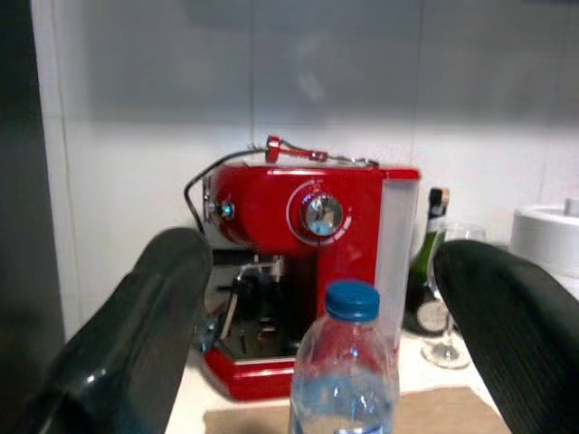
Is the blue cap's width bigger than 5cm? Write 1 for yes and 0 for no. 0
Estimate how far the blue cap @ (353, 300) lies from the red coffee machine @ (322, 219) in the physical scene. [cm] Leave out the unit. 20.1
